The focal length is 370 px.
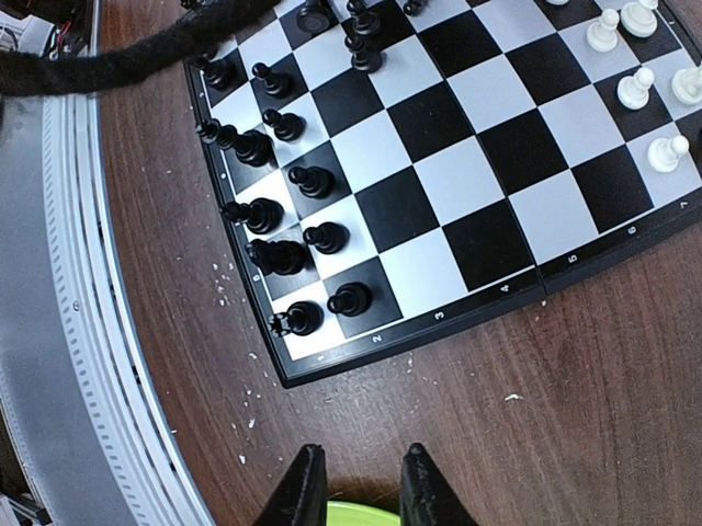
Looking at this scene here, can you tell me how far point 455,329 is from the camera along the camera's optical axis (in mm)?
161

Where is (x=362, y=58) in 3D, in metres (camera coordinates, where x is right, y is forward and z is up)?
(0.003, 0.164, 0.098)

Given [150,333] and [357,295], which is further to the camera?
[150,333]

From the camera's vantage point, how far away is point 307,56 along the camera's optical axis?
18.4cm

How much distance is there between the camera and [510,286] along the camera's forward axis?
152 millimetres

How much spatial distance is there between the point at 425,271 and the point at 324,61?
0.122 m

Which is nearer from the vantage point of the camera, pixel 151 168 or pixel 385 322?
pixel 385 322

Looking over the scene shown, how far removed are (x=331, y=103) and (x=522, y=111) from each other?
94mm

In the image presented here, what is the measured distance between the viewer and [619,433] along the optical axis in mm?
145

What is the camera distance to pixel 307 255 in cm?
18.5

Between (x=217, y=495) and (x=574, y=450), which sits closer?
(x=574, y=450)

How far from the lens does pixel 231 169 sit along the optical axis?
201mm

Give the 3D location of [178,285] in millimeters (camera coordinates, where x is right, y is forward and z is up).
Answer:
(-124, 240, -18)

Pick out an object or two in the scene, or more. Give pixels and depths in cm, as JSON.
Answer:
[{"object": "table", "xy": [570, 396], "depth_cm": 15.6}]

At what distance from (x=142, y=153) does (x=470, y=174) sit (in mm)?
247

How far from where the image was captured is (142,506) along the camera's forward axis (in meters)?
0.270

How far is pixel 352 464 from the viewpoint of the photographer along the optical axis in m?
0.196

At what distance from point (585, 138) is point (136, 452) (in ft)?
1.307
